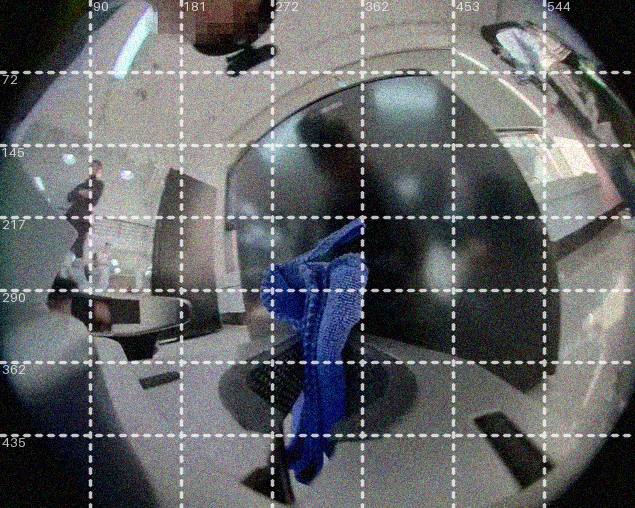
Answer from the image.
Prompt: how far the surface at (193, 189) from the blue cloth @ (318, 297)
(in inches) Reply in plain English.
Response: Measured in 3D, the distance from the surface at (193, 189) to the blue cloth @ (318, 297) is 49.6 inches.

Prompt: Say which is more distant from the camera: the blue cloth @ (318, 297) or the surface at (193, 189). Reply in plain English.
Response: Ranking the blue cloth @ (318, 297) and the surface at (193, 189) by depth, the farther comes out as the surface at (193, 189).

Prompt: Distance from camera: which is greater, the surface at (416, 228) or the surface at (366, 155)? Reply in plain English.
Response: Of the surface at (416, 228) and the surface at (366, 155), the more remote from the camera is the surface at (366, 155).

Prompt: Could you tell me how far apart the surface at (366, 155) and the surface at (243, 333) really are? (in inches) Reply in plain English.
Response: The 3D distance between the surface at (366, 155) and the surface at (243, 333) comes to 38.2 inches.

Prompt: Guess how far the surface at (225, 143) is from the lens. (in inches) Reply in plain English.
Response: From where the picture was taken, the surface at (225, 143) is about 67.4 inches away.

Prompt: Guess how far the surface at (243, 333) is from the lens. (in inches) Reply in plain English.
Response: Measured from the camera, the surface at (243, 333) is 29.7 inches away.

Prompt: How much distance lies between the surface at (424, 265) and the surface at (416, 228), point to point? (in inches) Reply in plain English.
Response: The distance separating the surface at (424, 265) and the surface at (416, 228) is roughly 1.2 inches.

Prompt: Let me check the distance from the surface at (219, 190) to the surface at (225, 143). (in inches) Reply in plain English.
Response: The distance of the surface at (219, 190) from the surface at (225, 143) is about 35.6 inches.

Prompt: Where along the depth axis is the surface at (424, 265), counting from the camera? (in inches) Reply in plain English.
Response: The image puts the surface at (424, 265) at a depth of 4.3 inches.

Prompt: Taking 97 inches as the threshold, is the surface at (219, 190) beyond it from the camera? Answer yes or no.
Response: no

